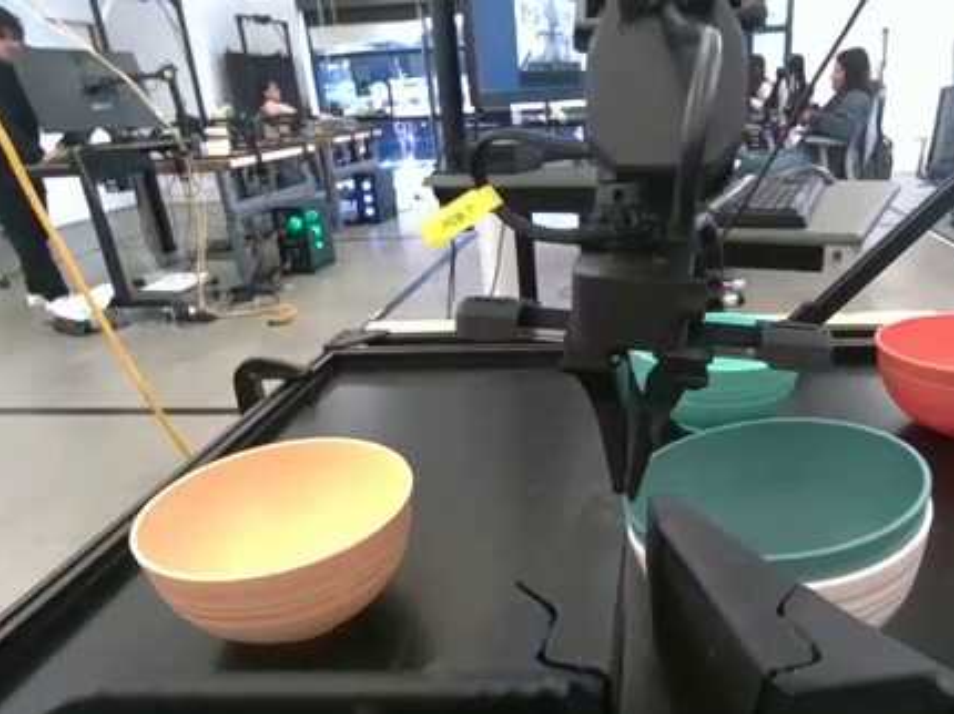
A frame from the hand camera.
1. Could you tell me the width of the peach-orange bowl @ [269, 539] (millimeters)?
144 millimeters
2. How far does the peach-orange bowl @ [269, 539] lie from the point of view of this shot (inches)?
17.9 inches
